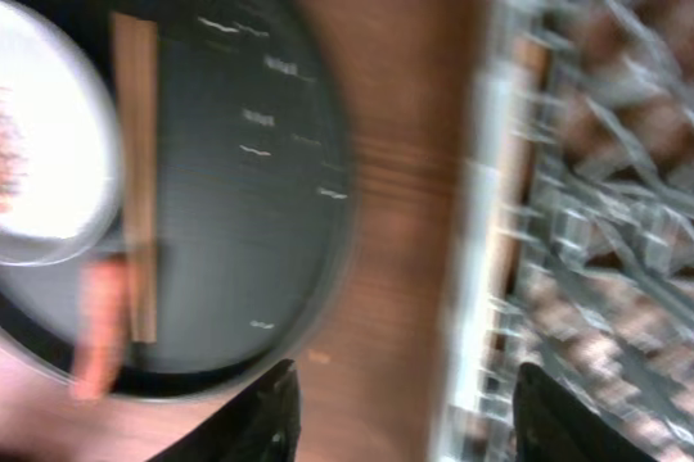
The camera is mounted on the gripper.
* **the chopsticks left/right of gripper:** Left.
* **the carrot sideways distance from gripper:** 225 mm left.
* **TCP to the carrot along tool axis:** 180 mm.
